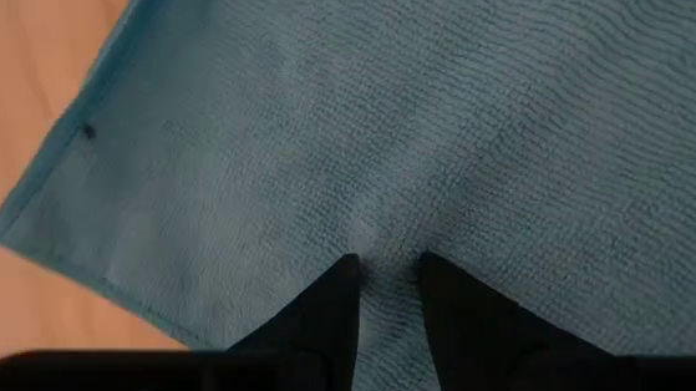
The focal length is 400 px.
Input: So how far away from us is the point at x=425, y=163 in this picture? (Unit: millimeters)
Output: About 107 mm from the camera.
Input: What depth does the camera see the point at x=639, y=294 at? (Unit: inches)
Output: The point at x=639, y=294 sits about 3.8 in away.
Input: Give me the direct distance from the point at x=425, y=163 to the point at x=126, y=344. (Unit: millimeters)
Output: Approximately 120 mm.
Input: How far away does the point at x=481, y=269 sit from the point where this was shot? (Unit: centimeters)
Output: 10.6 cm.
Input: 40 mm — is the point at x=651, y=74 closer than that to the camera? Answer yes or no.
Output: no
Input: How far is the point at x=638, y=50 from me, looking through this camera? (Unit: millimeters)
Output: Around 94 mm.
